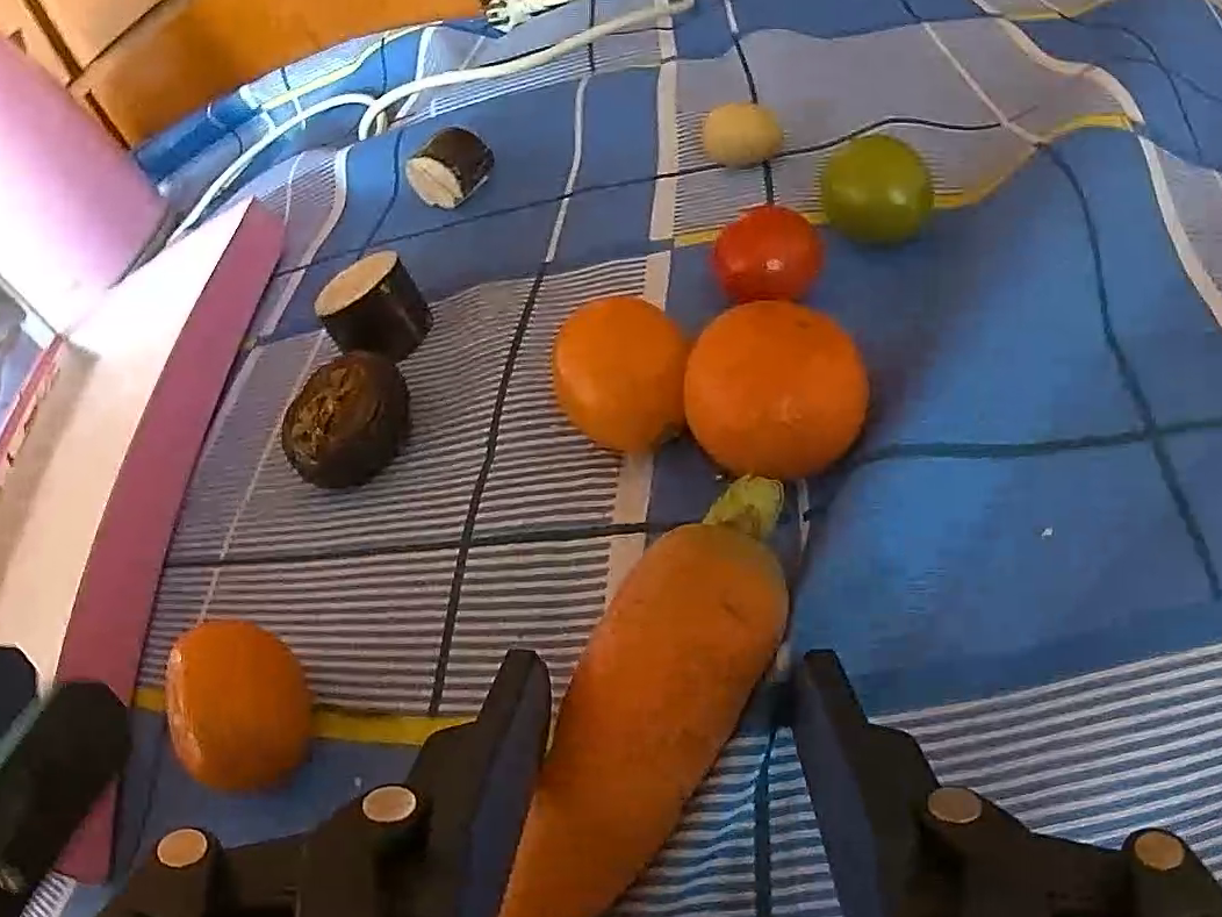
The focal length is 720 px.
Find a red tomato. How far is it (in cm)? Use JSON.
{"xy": [769, 253], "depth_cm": 17.8}
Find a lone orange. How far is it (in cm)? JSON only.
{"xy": [238, 707], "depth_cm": 12.6}
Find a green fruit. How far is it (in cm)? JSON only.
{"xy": [877, 190], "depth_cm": 18.0}
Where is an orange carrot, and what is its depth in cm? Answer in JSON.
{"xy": [651, 736], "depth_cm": 10.7}
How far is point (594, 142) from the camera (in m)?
0.28
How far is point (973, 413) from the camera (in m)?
0.15
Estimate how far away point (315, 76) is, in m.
0.43
